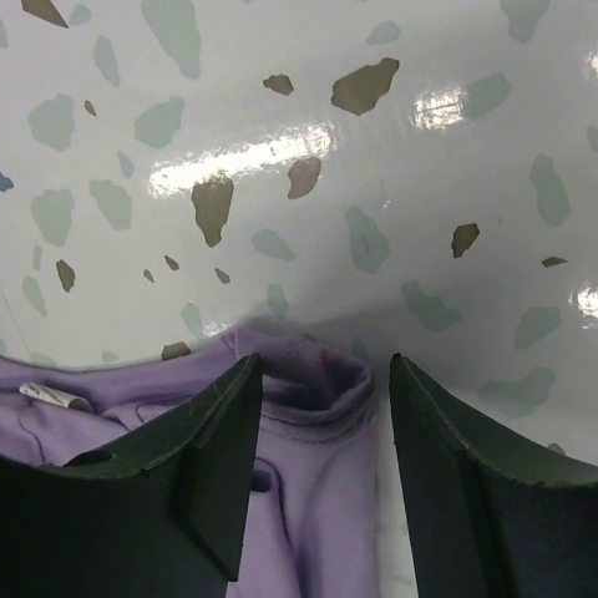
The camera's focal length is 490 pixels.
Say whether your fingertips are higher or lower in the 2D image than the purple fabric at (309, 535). Higher.
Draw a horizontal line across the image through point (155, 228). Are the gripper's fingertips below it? Yes.
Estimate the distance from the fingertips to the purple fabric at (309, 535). About 69 millimetres.
